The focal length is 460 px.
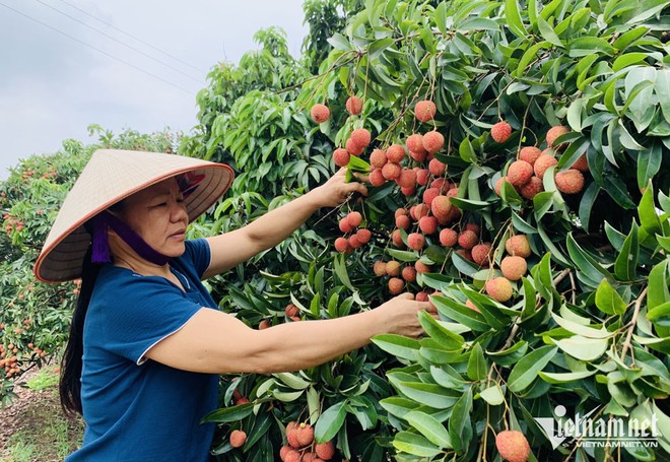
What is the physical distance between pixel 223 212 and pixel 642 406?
58.4 inches

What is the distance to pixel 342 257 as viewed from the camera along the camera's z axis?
1.18m

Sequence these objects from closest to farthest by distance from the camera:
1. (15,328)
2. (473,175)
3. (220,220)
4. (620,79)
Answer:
(620,79)
(473,175)
(220,220)
(15,328)

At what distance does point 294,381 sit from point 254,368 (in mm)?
136

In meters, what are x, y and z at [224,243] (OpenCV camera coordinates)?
(-0.33, 0.04, 1.40)

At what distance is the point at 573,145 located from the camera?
0.71 metres

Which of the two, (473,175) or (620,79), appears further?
(473,175)

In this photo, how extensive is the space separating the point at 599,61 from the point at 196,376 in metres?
1.02

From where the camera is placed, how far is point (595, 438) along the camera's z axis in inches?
22.4

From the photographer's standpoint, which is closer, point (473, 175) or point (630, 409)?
point (630, 409)

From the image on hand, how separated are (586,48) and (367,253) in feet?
2.52

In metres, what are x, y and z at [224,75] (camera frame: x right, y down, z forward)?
(-0.61, -0.86, 2.55)

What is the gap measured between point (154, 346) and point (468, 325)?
2.02 feet

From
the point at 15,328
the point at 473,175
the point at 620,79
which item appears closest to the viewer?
the point at 620,79

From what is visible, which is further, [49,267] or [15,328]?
[15,328]

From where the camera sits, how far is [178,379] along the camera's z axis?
3.34ft

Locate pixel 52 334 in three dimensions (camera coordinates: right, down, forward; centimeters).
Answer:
(-210, 77, 343)

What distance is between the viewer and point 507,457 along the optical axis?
556mm

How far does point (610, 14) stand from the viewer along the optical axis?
2.64ft

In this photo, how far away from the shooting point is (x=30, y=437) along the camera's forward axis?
3703 mm

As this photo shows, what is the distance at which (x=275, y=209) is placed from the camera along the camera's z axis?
137 centimetres

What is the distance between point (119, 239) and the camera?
1049 millimetres

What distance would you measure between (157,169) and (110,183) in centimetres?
10
